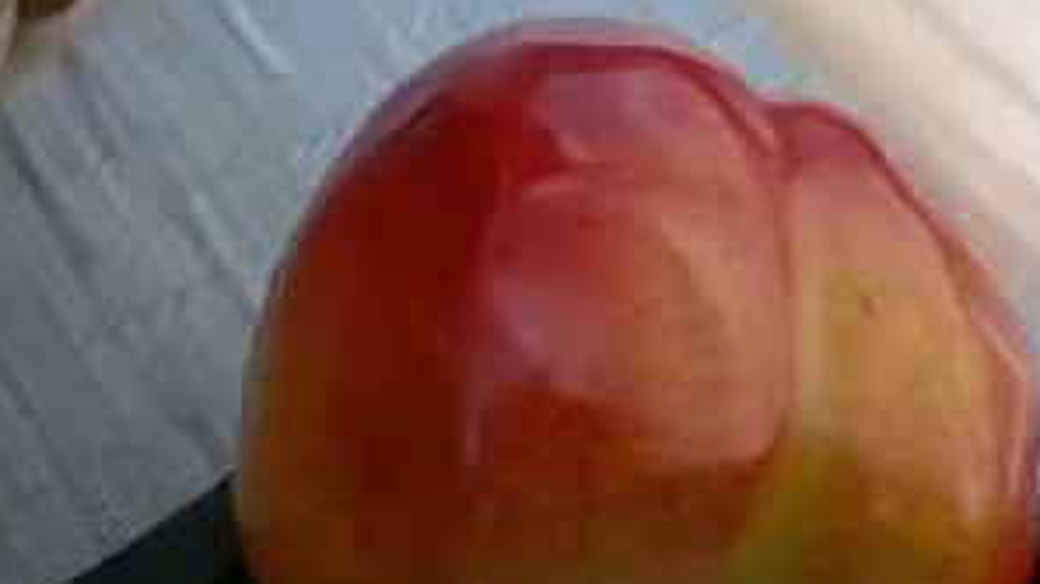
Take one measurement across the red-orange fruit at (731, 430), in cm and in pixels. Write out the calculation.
Physical span ≈ 5.5 cm
Endpoints: (249, 385), (1037, 459)
Span in pixels = √((1037 − 249)² + (459 − 385)²) = 791 px
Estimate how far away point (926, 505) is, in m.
0.074
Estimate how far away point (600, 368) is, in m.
0.069
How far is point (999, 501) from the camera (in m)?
0.076
